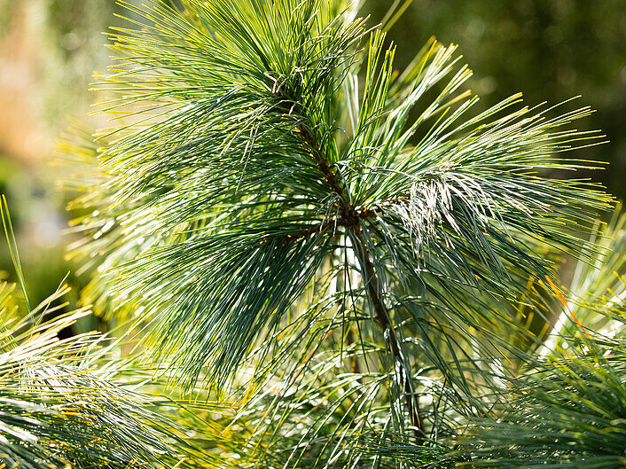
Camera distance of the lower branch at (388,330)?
46 cm.

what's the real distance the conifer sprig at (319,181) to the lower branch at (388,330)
9 cm.

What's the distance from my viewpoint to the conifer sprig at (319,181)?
48 cm.

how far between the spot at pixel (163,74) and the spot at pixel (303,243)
12 cm.

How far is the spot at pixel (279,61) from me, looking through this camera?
47 cm.

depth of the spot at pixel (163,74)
48 cm.

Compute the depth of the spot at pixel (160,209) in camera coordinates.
47 cm.

